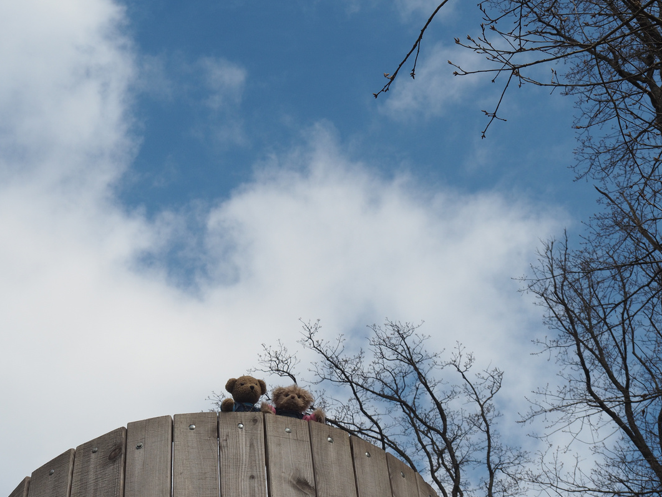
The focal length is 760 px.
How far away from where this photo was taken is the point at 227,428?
298 centimetres

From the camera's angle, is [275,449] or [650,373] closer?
[275,449]

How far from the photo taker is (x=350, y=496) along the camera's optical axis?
9.95 feet

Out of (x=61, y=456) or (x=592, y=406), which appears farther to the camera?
(x=592, y=406)

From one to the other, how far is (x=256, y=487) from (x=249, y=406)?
2.21 m

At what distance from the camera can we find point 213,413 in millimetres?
3055

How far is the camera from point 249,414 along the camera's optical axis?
3.01 meters

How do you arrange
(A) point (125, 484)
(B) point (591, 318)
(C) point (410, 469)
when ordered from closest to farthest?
(A) point (125, 484), (C) point (410, 469), (B) point (591, 318)

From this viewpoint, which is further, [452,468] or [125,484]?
[452,468]

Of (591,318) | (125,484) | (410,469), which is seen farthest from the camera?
(591,318)

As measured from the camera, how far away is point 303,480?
295 centimetres

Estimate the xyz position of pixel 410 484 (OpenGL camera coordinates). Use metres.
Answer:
(0.35, -1.05, -3.39)

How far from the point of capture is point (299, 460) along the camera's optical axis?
9.84 feet

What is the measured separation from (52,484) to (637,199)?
4667mm

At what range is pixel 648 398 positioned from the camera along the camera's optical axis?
18.4 feet

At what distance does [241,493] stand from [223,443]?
0.21 m

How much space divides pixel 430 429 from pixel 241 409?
6.35m

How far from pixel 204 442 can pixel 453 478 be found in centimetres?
808

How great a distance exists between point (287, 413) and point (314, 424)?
2.42 metres

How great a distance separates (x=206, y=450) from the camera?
290cm

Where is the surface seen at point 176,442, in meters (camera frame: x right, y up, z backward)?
(-0.60, -0.75, -2.91)

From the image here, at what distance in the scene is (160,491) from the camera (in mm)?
2787

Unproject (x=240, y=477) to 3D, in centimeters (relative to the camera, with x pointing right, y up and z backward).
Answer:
(-35, -87, -287)
